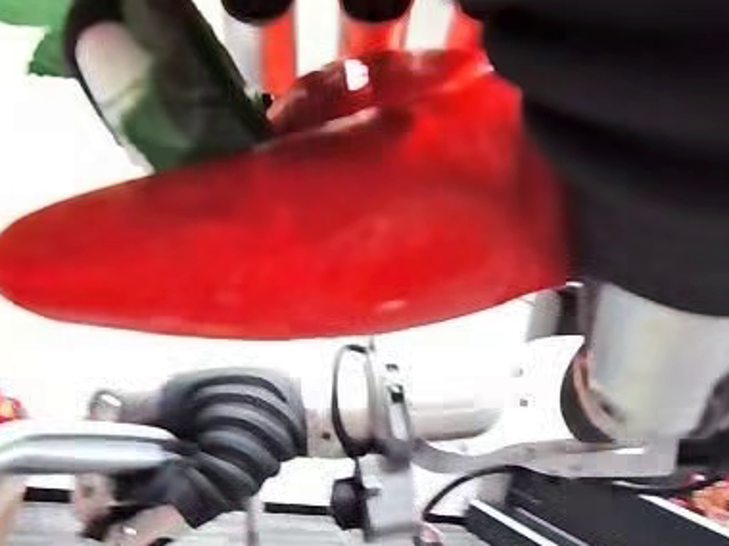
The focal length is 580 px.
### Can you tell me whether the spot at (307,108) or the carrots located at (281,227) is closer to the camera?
carrots located at (281,227)

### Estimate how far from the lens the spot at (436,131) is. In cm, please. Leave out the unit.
9

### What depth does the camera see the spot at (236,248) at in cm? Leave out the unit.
8

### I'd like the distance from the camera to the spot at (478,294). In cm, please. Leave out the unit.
10

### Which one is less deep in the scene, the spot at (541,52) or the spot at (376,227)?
spot at (541,52)

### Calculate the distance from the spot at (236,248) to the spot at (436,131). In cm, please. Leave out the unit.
3

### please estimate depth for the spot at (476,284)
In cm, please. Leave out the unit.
9

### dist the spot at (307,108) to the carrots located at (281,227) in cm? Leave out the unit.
5

